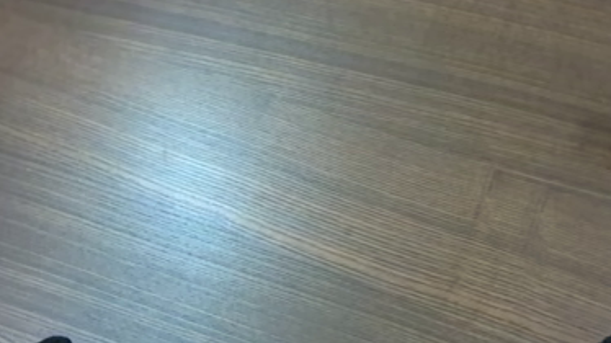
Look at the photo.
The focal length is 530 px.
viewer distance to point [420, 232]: 0.351 metres
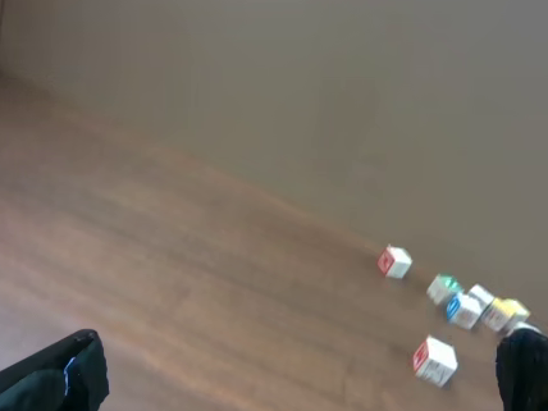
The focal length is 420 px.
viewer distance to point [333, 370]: 0.379 metres
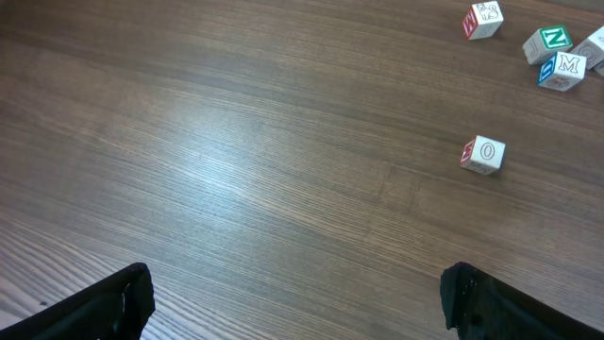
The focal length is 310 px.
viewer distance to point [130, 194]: 0.373 metres
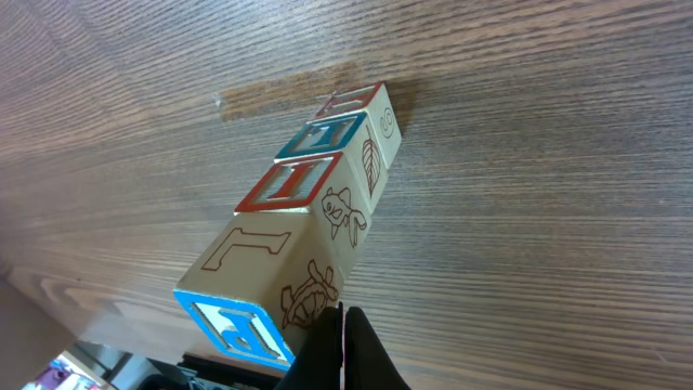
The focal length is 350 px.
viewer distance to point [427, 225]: 0.204 metres
